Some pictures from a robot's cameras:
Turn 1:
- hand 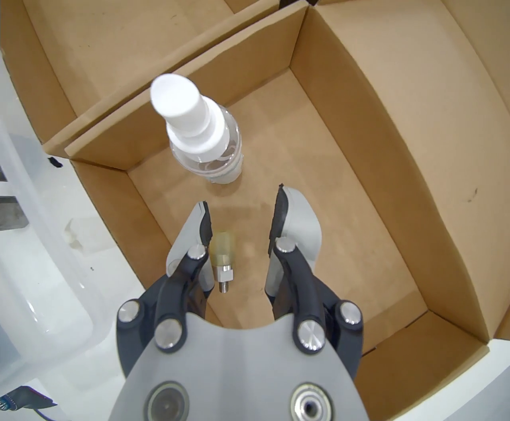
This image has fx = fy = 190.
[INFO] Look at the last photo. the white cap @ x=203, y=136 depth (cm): 7.8
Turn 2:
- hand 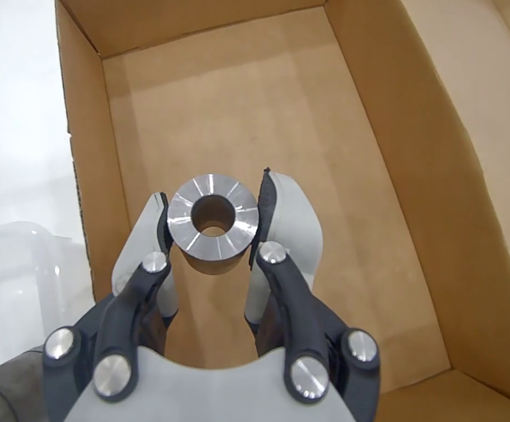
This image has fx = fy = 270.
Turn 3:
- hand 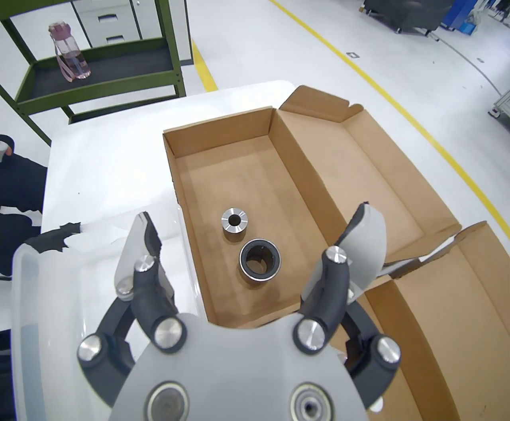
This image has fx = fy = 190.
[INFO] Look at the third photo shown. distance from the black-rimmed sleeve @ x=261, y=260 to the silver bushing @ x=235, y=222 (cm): 6.7
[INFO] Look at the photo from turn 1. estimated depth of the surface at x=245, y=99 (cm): 19.3
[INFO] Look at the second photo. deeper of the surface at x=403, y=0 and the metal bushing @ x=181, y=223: surface at x=403, y=0
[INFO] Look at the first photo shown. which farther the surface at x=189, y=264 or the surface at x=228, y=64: surface at x=228, y=64
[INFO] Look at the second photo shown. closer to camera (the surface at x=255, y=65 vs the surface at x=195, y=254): surface at x=195, y=254
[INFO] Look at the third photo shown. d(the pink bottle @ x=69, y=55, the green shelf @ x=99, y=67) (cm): 11.5
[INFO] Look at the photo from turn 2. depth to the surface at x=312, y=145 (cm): 20.4
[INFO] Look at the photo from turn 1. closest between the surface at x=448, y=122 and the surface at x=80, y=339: surface at x=448, y=122
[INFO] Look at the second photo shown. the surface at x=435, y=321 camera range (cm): 19.7
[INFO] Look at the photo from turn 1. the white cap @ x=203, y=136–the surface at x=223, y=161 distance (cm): 2.8
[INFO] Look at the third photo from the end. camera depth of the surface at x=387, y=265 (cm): 19.6
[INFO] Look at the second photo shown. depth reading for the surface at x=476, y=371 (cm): 17.5
